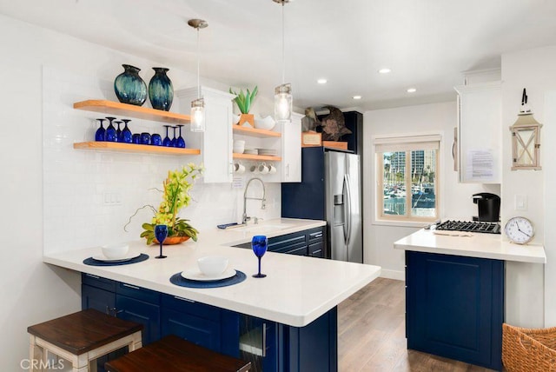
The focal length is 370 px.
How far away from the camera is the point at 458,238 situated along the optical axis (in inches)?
123

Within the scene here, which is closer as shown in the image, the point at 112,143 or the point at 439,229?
the point at 112,143

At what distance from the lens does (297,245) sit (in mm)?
3936

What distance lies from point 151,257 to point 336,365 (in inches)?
51.7

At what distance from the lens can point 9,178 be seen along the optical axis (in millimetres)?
2361

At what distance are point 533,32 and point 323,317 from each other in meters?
2.46

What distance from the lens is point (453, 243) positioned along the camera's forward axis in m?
2.91

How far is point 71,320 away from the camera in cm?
200

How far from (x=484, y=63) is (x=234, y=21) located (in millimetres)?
2306

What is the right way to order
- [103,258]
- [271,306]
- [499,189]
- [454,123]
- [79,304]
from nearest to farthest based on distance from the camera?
1. [271,306]
2. [103,258]
3. [79,304]
4. [499,189]
5. [454,123]

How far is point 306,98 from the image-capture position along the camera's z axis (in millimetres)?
4773

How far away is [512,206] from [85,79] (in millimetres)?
3483

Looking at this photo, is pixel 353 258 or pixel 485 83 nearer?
pixel 485 83

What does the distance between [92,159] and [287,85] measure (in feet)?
5.32

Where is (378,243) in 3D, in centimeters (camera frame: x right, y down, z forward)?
(148, 85, 544)

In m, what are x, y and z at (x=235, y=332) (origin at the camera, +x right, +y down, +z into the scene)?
(-0.20, 0.69, 1.74)

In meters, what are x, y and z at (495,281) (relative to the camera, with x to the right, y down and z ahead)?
(1.56, 0.68, 2.65)

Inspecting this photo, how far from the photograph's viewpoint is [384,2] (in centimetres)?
218

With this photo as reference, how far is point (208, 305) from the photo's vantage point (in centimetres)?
183

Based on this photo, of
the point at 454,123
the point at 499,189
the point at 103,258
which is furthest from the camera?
the point at 454,123

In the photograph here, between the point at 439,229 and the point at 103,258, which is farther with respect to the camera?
the point at 439,229

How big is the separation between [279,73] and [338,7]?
1.43 m

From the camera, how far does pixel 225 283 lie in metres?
1.73
